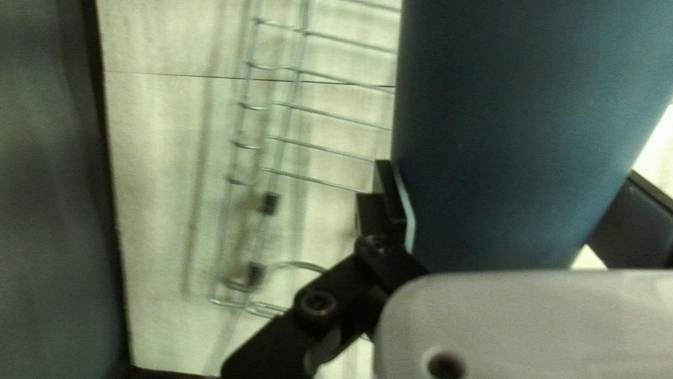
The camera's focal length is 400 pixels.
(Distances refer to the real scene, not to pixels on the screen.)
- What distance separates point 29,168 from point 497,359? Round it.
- roughly 13 inches
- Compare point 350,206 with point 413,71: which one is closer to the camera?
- point 413,71
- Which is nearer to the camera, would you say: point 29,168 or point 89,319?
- point 29,168
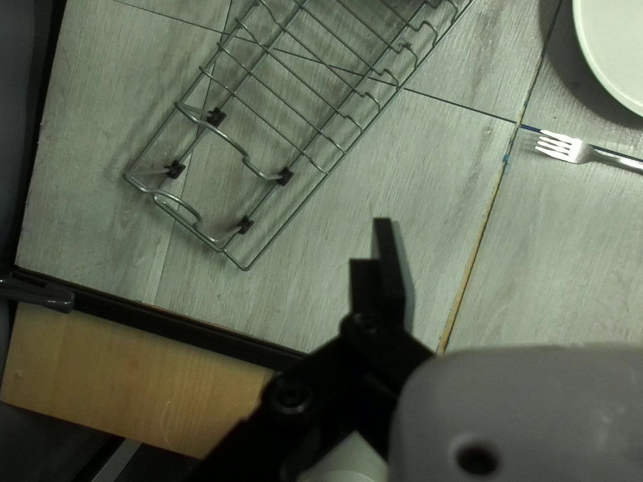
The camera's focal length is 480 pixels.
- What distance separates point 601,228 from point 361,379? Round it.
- roughly 19 inches
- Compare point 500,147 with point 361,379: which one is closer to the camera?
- point 361,379
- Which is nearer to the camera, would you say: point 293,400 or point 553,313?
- point 293,400
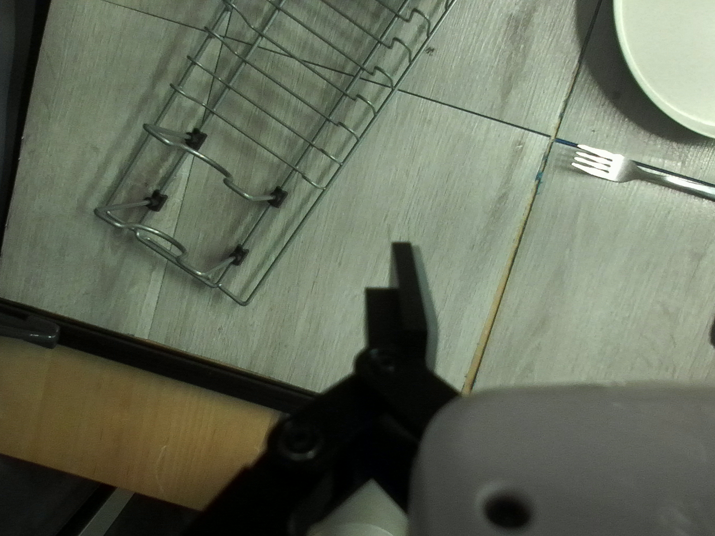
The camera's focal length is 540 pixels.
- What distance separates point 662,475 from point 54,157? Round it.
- roughly 22 inches
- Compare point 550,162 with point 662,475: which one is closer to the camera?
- point 662,475
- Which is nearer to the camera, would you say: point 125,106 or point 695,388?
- point 695,388
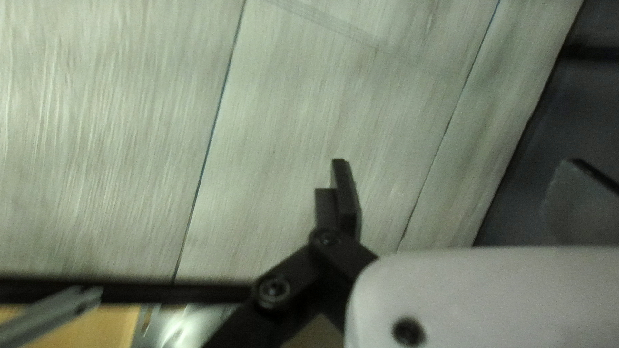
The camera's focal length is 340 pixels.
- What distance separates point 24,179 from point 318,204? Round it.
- roughly 12 inches
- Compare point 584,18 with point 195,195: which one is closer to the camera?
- point 195,195
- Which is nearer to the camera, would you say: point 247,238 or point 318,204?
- point 318,204
